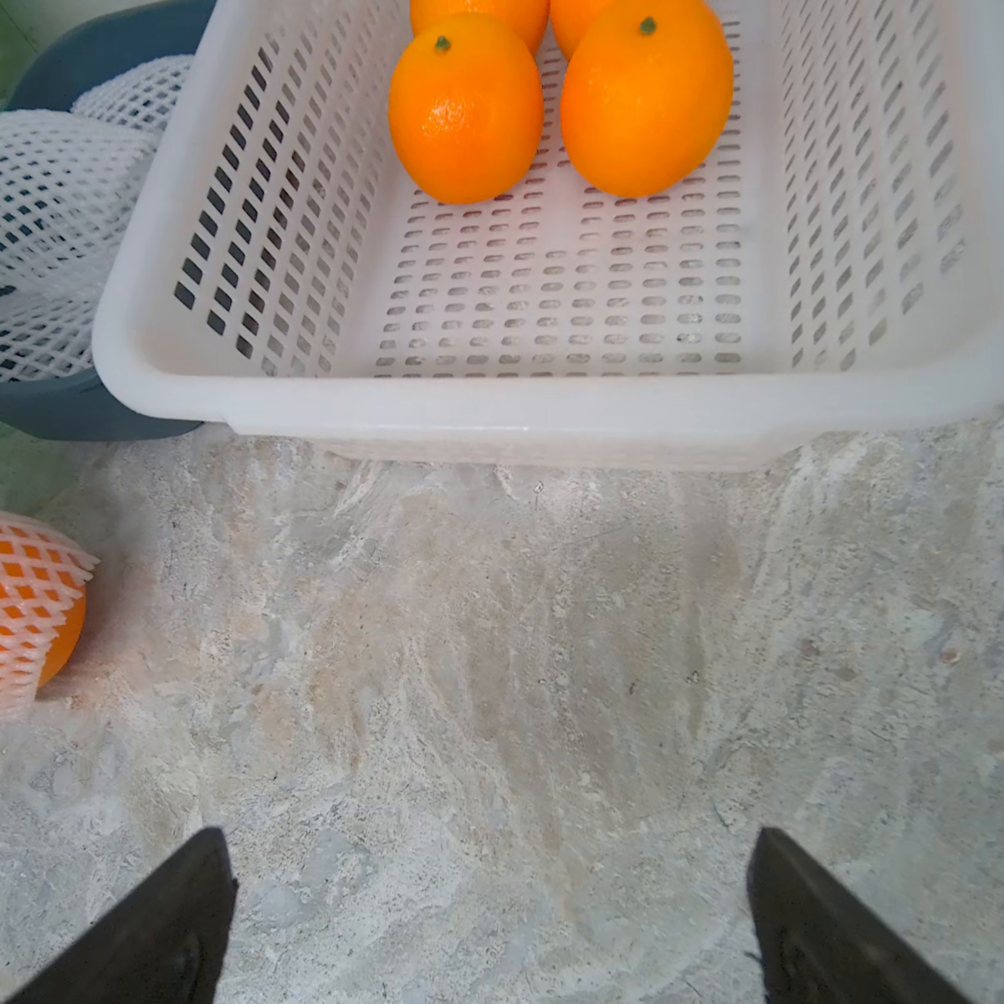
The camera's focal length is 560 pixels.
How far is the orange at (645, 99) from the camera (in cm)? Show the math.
Real span ≈ 7.4 cm
Edges: (561, 99), (733, 99)
Apparent span = 733 - 561 = 172 px
Distance from the camera = focal length · real span / apparent span = 560 · 7.4 / 172 = 24.1 cm
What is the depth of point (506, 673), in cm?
22.8
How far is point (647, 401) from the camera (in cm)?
13.9
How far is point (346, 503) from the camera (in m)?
0.27
